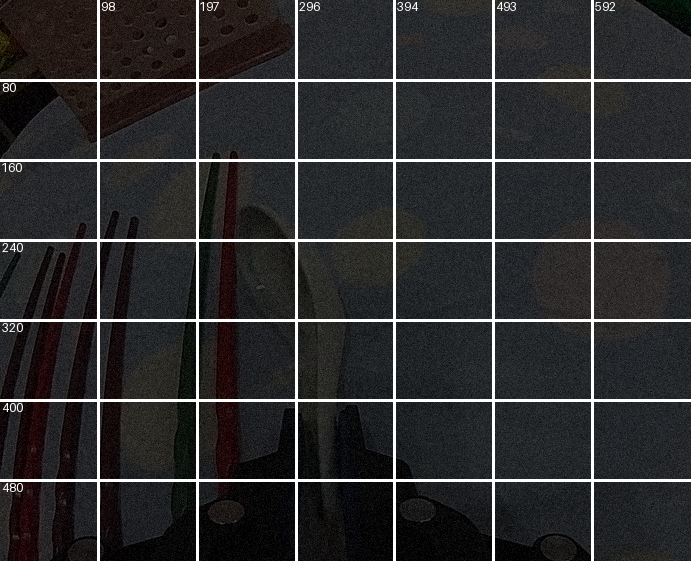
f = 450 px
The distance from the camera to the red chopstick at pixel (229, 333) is 15.7 centimetres.
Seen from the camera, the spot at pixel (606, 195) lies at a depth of 14.8 centimetres.
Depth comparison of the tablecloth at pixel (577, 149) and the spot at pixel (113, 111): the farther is the spot at pixel (113, 111).
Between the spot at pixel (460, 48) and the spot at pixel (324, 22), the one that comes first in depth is the spot at pixel (460, 48).
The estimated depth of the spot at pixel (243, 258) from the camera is 17.1 centimetres.
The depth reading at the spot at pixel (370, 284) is 15.5 centimetres.
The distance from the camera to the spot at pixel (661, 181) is 14.5 centimetres.
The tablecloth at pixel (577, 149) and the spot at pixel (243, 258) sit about 14.3 centimetres from each other.
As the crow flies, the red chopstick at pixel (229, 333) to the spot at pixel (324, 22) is 27.4 centimetres.
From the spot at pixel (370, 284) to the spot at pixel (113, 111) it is 28.0 centimetres.
